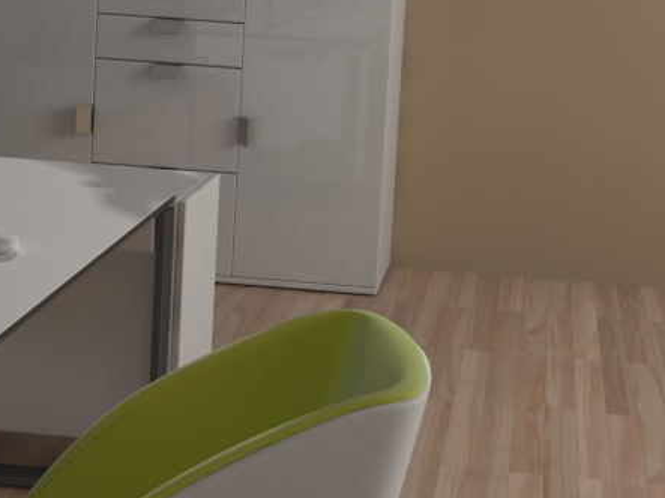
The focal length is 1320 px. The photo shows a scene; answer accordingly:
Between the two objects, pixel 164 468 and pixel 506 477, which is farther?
pixel 506 477

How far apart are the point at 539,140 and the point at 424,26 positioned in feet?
1.95

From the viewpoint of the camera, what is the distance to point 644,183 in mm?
4784

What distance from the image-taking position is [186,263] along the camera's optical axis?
3.15m

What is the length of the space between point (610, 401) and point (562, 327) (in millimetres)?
615

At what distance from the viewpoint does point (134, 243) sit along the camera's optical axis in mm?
3059

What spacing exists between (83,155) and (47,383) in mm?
1587

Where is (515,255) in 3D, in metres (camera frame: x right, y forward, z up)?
(0.68, 4.93, -0.03)

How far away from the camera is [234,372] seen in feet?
6.48

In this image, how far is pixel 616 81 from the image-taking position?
4702 millimetres

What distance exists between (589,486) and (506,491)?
0.21m

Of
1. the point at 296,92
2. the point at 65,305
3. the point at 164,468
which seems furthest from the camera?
the point at 296,92

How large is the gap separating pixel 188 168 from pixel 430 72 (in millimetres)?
928

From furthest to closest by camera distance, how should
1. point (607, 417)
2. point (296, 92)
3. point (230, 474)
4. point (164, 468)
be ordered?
point (296, 92) > point (607, 417) > point (164, 468) > point (230, 474)

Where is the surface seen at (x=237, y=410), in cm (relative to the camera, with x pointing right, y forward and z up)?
(-13, 199, -22)

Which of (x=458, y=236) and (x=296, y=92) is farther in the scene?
(x=458, y=236)

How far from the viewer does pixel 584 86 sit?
4.72 m

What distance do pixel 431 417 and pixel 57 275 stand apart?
149 cm

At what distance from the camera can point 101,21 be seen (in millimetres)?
4567

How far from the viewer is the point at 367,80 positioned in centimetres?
447

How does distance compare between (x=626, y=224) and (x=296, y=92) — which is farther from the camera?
(x=626, y=224)

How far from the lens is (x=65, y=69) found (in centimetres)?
463

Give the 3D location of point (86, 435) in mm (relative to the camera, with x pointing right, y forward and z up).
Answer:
(-337, 1970, -251)
